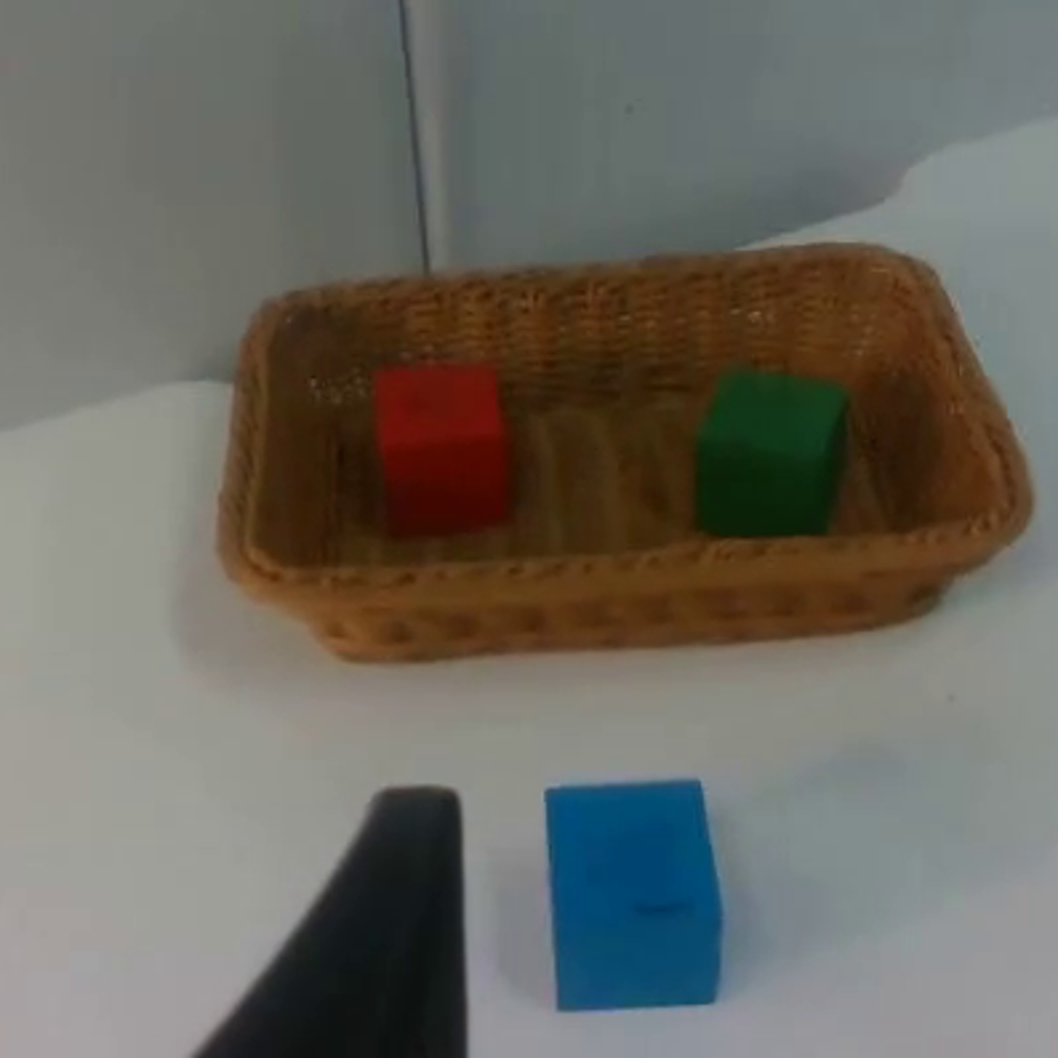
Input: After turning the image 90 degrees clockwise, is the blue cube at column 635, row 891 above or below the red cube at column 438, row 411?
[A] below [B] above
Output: [A] below
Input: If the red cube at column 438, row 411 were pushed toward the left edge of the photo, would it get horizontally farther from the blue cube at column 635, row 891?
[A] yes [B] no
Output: [A] yes
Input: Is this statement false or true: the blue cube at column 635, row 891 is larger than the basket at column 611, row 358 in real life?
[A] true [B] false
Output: [B] false
